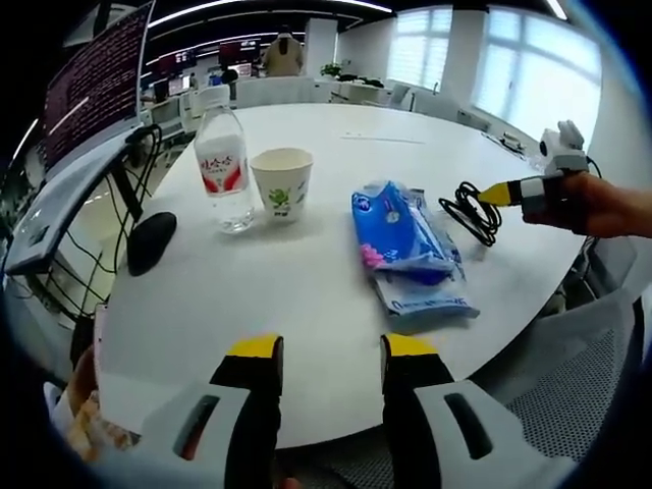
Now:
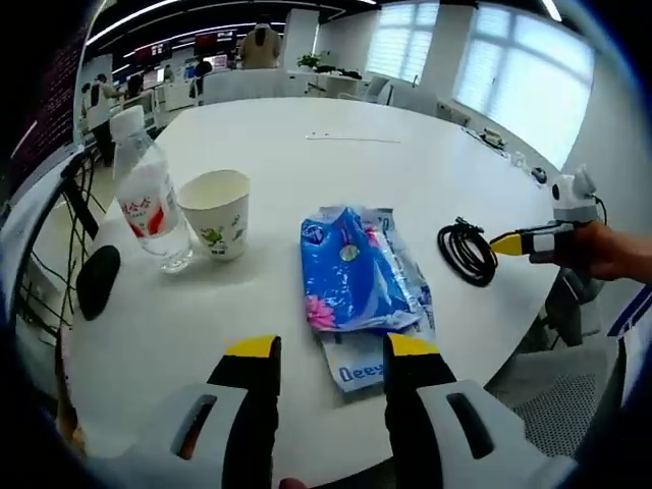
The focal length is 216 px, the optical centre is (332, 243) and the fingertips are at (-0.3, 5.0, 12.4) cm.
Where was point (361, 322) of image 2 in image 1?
[408, 263]
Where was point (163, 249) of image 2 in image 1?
[230, 208]
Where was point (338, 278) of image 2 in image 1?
[385, 235]
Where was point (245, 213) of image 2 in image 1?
[308, 181]
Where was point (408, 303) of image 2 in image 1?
[442, 256]
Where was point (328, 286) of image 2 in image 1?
[377, 241]
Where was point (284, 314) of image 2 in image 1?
[340, 264]
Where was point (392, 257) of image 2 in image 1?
[426, 225]
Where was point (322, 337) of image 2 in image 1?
[376, 277]
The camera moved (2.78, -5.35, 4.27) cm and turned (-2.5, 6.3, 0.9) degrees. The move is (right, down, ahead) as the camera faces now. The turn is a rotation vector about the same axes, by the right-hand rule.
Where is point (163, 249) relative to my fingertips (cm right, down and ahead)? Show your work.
Same point in image 1: (230, 208)
Lens distortion: too large to triangulate
Depth by eye ≈ 16.3 cm
Right of the camera ≈ -16.5 cm
Down from the camera ≈ 0.6 cm
Offset = (right, down, depth) − fingertips = (-16.5, 0.6, 16.3) − (-0.3, 5.0, 12.4) = (-16.2, -4.4, 3.9) cm
If I closed now, would that point be between the fingertips? no
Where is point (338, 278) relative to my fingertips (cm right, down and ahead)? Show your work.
Same point in image 1: (385, 235)
Lens distortion: small
Without the rotation = (385, 235) rotated by (2.5, -6.3, -0.9) degrees = (360, 225)
Shift in y = 225 − 278 = -53 px
Pixels from centre = 225 − 243 = -18 px
Depth = (focal length × move down − pixels from centre × move ahead) / shift = (216 × (-5.35) − (-18) × 4.27) / (-53) = (-1155.6 − (-76.86)) / (-53) = -1078.74 / (-53) = 20.4 cm
Right of the camera = (x − centre x) × depth / focal length = (338 − 332) × 20.4 / 216 = 0.6 cm
Down from the camera = (y − centre y) × depth / focal length = (278 − 243) × 20.4 / 216 = 3.3 cm
Offset = (right, down, depth) − fingertips = (0.6, 3.3, 20.4) − (-0.3, 5.0, 12.4) = (0.9, -1.7, 8.0) cm
If I closed now, would that point be between the fingertips? no
